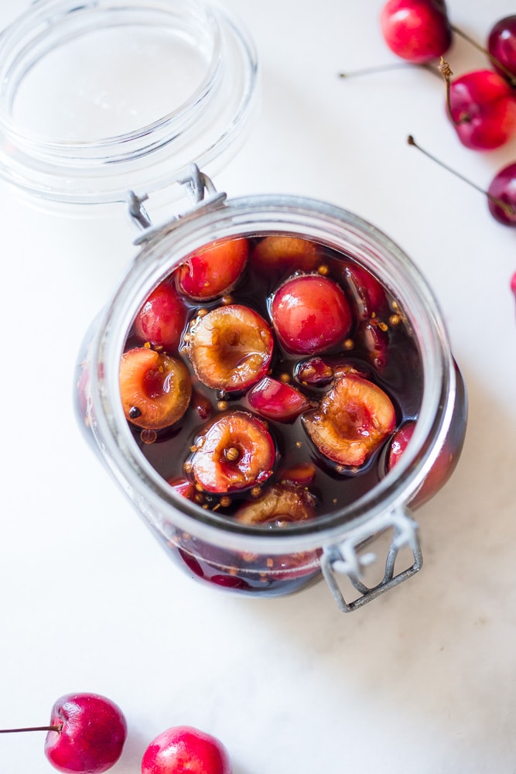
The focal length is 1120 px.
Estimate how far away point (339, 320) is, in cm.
31.6
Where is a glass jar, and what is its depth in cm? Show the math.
Location: (330, 529)
Edge pixels: (188, 182), (355, 606)
Apparent span = √((355 - 188)² + (606 - 182)²) = 456 px
True span ≈ 12.4 cm
Distance from the camera = focal length × true span / apparent span = 1120 × 12.4 / 456 = 30.5 cm
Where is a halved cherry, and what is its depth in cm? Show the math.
Location: (351, 420)
Edge pixels: (325, 456), (377, 385)
Apparent span = √((377 - 325)² + (456 - 385)²) = 88 px
True span ≈ 2.4 cm
Distance from the camera = focal length × true span / apparent span = 1120 × 2.4 / 88 = 30.5 cm
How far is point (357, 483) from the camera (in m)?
0.32
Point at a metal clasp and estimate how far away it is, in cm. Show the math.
Location: (360, 563)
Edge pixels: (330, 590), (416, 524)
Apparent span = √((416 - 330)² + (590 - 524)²) = 108 px
True span ≈ 2.8 cm
Distance from the camera = focal length × true span / apparent span = 1120 × 2.8 / 108 = 29.0 cm
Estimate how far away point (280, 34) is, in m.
0.41
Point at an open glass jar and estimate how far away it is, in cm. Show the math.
Location: (291, 523)
Edge pixels: (195, 170), (343, 610)
Apparent span = √((343 - 195)² + (610 - 170)²) = 464 px
True span ≈ 12.9 cm
Distance from the camera = focal length × true span / apparent span = 1120 × 12.9 / 464 = 31.1 cm
